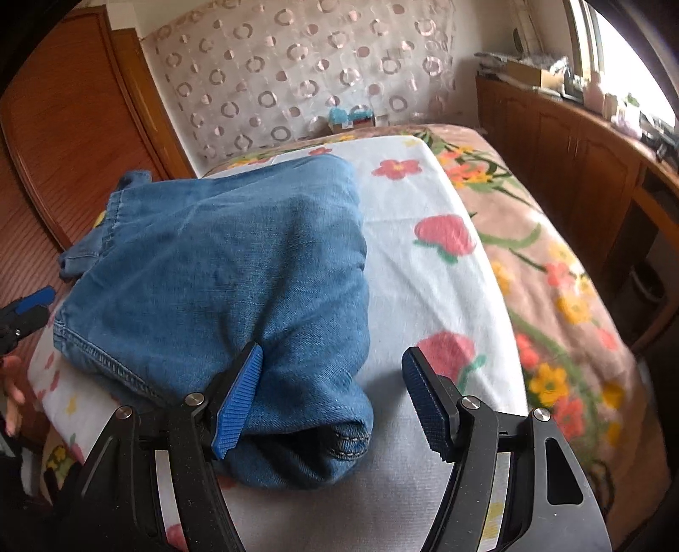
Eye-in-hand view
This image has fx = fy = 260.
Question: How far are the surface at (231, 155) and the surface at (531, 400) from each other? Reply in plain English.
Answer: Just about 2394 mm.

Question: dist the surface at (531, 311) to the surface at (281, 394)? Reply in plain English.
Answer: Looks like 471 mm.

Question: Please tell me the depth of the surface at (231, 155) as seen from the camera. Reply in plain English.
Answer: Estimated at 1947 mm.

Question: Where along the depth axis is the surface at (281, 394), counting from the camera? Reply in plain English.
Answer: Roughly 98 mm.

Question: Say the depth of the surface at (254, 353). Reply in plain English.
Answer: It's 104 mm away.

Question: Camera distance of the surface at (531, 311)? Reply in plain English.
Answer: Somewhere near 373 mm.

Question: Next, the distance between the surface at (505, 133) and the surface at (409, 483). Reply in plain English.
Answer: Straight line: 1933 mm.

